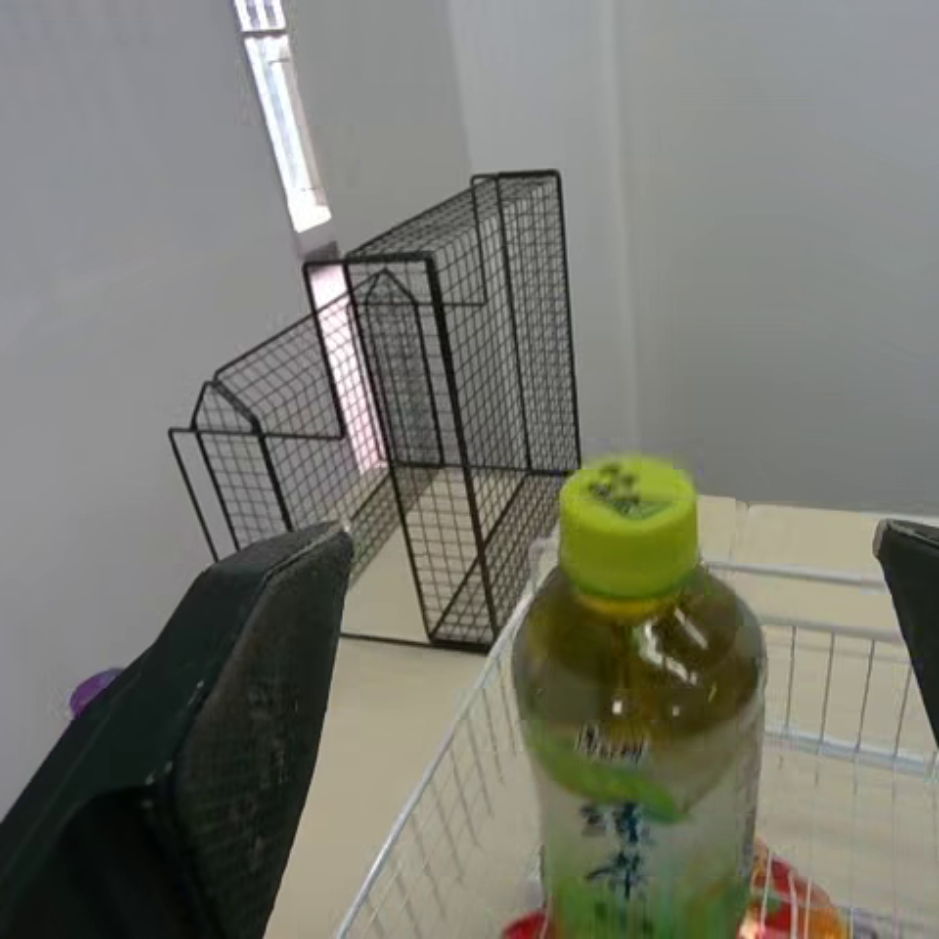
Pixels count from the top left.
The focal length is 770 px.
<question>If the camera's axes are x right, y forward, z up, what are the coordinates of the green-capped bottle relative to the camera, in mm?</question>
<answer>(18, 163, -39)</answer>
